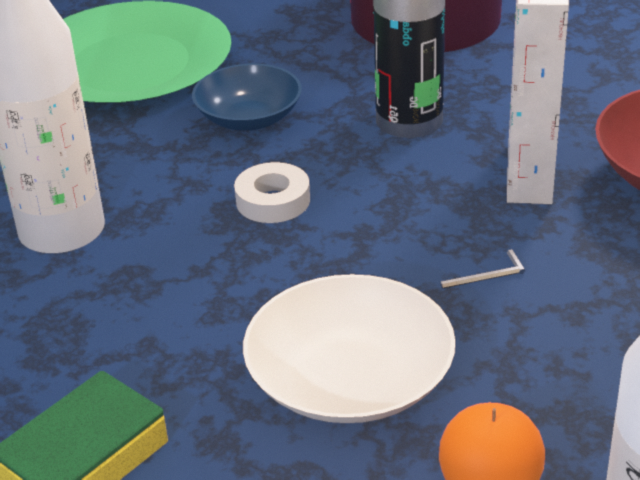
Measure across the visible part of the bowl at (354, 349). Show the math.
Real size ≈ 15.3 cm
Edge pixels: (244, 349), (454, 349)
Size in the image = 454 - 244 = 210 px
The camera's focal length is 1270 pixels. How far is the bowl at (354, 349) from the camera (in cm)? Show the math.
Depth = focal length × real size / size in the image = 1270 × 15.3 / 210 = 92.5 cm
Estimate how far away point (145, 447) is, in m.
0.883
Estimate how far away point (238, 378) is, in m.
0.952
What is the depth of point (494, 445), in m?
0.806
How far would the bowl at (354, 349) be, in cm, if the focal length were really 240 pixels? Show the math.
Depth = focal length × real size / size in the image = 240 × 15.3 / 210 = 17.5 cm
